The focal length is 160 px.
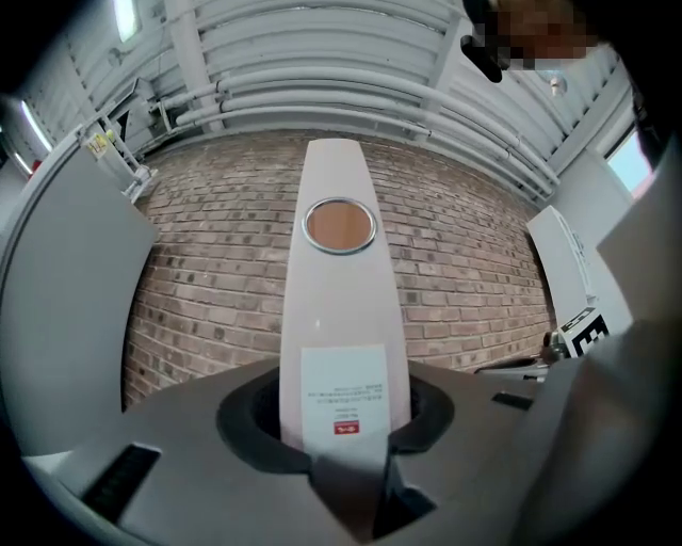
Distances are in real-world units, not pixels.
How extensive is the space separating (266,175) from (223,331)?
0.75 m

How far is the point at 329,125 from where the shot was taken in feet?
3.24

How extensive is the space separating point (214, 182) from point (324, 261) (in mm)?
1020

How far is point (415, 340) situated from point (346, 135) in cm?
135.0

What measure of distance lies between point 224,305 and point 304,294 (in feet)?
1.77

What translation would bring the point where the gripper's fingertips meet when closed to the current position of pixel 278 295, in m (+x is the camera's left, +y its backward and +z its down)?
(0.206, -0.392, 0.022)

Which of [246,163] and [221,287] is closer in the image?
[221,287]

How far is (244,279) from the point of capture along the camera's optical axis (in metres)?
0.51

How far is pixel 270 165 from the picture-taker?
754mm

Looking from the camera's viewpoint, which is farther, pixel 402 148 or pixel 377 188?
pixel 402 148

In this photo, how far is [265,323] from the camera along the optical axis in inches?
18.27

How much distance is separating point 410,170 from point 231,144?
127.2cm

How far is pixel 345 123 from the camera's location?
99.5 cm

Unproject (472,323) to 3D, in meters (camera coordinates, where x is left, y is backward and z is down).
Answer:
(-0.544, -0.530, 0.208)

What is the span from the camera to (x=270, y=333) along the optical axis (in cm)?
45.5

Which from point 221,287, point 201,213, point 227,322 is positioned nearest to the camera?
point 227,322

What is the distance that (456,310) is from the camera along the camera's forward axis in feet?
1.78

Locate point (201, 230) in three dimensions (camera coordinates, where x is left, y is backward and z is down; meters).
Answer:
(0.600, -0.565, -0.183)

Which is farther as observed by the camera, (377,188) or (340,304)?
(377,188)

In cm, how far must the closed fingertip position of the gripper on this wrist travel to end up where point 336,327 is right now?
4.5

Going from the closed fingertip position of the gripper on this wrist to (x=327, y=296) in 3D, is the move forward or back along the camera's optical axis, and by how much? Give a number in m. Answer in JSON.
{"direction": "back", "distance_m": 0.027}

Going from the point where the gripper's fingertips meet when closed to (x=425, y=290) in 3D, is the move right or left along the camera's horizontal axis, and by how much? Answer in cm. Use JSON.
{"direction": "right", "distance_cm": 31.8}

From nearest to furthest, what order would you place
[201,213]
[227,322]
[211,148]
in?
1. [227,322]
2. [201,213]
3. [211,148]

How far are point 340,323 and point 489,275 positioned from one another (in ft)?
3.06

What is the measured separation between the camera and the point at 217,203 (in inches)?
24.71

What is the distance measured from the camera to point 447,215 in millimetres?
740

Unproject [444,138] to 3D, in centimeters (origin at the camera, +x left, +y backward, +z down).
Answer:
(-84.1, -91.7, -107.6)
